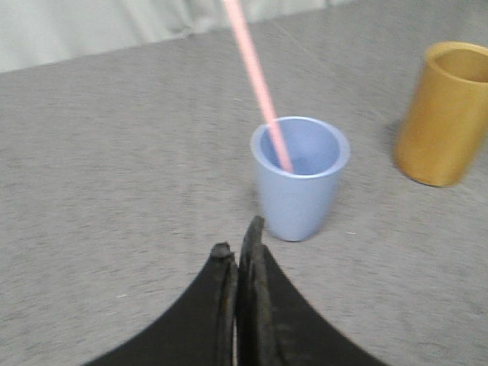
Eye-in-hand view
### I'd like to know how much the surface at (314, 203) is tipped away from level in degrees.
82°

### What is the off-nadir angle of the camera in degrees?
44°

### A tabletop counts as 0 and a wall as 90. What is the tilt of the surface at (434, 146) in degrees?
90°

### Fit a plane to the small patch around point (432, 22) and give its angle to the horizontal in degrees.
0°

